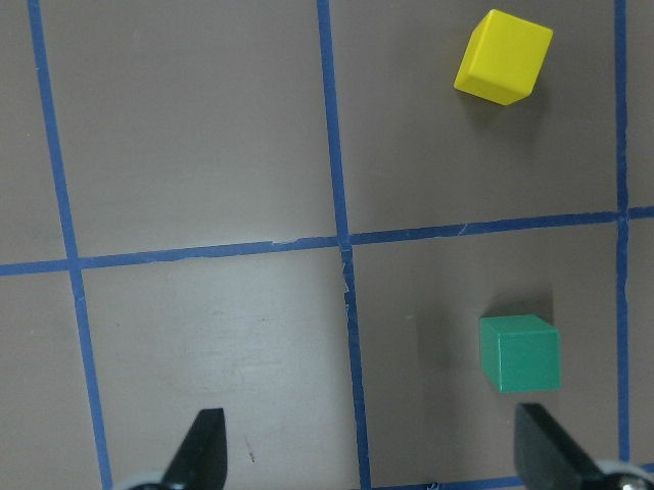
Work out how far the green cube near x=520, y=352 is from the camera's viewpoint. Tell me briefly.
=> Its depth is about 37.1 centimetres.
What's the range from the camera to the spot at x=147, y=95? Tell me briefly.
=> About 39.7 centimetres.
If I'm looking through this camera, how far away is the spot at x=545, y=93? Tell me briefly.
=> The depth is 39.5 centimetres.
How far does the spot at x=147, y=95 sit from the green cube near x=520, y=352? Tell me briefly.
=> approx 36.9 centimetres
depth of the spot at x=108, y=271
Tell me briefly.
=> Estimated at 41.6 centimetres.
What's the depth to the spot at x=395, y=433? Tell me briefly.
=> Estimated at 43.3 centimetres.
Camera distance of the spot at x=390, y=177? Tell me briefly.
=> The camera is 40.5 centimetres from the spot at x=390, y=177.
